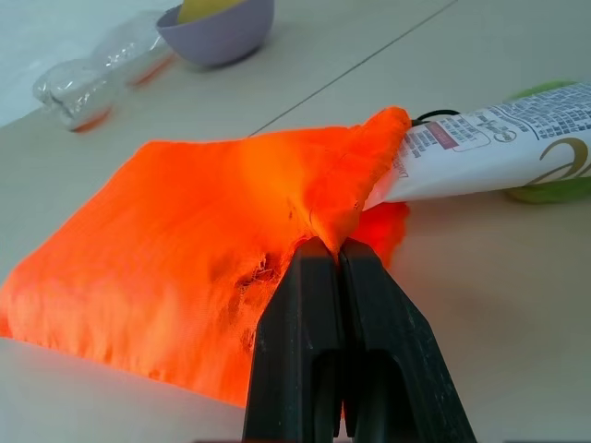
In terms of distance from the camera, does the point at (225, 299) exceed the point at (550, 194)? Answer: No.
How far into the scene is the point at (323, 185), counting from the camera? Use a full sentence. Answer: The estimated depth of the point at (323, 185) from the camera is 10.9 cm.
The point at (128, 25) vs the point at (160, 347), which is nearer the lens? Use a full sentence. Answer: Of the point at (160, 347) and the point at (128, 25), the one nearer the lens is the point at (160, 347).
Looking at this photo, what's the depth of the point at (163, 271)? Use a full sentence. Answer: The point at (163, 271) appears at a camera distance of 13.6 cm.
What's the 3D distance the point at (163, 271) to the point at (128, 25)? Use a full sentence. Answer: The actual distance between the point at (163, 271) and the point at (128, 25) is close to 44.1 cm.
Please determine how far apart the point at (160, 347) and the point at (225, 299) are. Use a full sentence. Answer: The direct distance between the point at (160, 347) and the point at (225, 299) works out to 3.3 cm.
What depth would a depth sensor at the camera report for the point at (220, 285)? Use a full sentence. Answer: From the lens, the point at (220, 285) is about 11.8 cm away.
